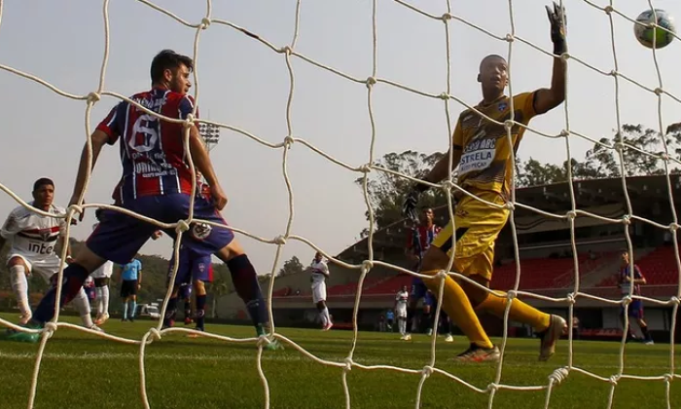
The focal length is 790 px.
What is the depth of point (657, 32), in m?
5.066
